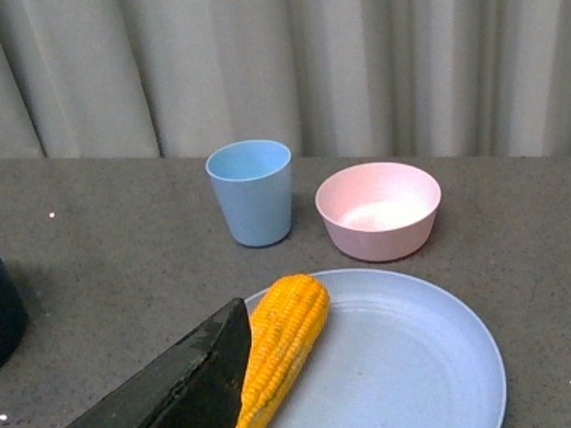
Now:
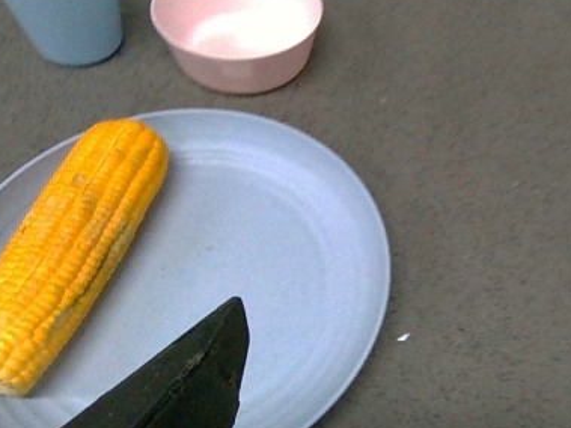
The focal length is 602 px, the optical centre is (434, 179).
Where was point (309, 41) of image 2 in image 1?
[432, 217]
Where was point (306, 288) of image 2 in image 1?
[437, 405]
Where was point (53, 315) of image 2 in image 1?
[252, 411]
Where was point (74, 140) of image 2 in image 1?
[265, 291]
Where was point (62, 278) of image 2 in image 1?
[259, 383]
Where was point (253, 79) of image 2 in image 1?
[390, 247]
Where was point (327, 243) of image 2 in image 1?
[453, 369]
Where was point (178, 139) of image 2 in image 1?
[335, 292]
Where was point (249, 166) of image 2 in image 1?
[388, 312]
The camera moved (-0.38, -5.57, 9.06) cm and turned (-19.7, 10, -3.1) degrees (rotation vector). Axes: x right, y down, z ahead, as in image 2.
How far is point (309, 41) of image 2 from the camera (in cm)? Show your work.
Same point in image 1: (432, 217)
Lens distortion: small
With the camera's turn undone = (432, 217) rotated by (19.7, -10, 3.1) degrees = (326, 1)
Shift in y = 1 - 41 = -40 px
Pixels from centre = 1 - 179 = -178 px
Depth = (focal length * move down - pixels from centre * move ahead) / shift = (602 * (-5.57) - (-178) * 9.06) / (-40) = (-3353.14 - (-1612.68)) / (-40) = -1740.46 / (-40) = 43.5 cm
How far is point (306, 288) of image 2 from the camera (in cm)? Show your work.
Same point in image 1: (437, 405)
Lens distortion: small
With the camera's turn undone = (437, 405) rotated by (19.7, -10, 3.1) degrees = (327, 187)
Shift in y = 187 - 288 = -101 px
Pixels from centre = 187 - 179 = 8 px
Depth = (focal length * move down - pixels from centre * move ahead) / shift = (602 * (-5.57) - 8 * 9.06) / (-101) = (-3353.14 - 72.48) / (-101) = -3425.62 / (-101) = 33.9 cm
